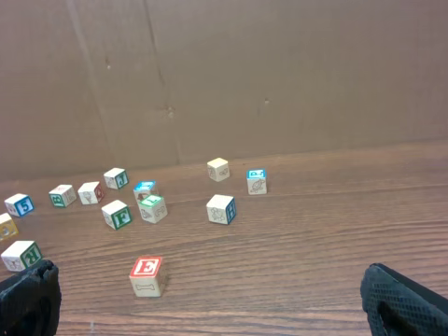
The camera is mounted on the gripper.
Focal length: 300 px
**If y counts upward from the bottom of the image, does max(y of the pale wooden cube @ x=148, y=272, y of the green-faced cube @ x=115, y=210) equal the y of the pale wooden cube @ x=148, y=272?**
no

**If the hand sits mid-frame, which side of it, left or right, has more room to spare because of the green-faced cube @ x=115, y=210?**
right

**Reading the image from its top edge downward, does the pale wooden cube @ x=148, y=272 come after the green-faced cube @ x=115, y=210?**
yes

